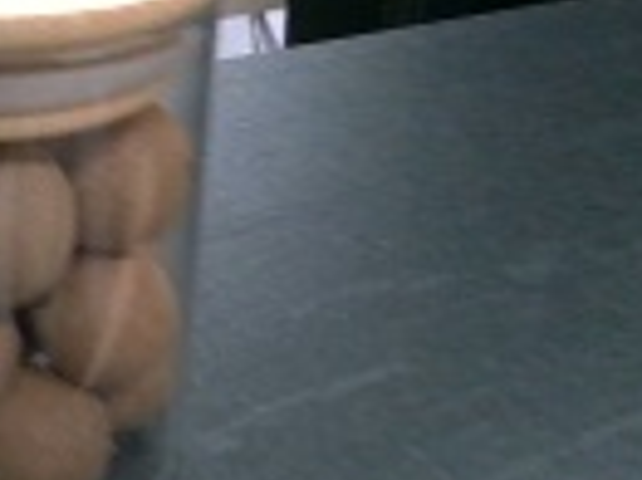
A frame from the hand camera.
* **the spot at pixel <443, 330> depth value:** 23.1 centimeters
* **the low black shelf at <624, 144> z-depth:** 32.4 centimeters
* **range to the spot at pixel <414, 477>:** 19.0 centimeters
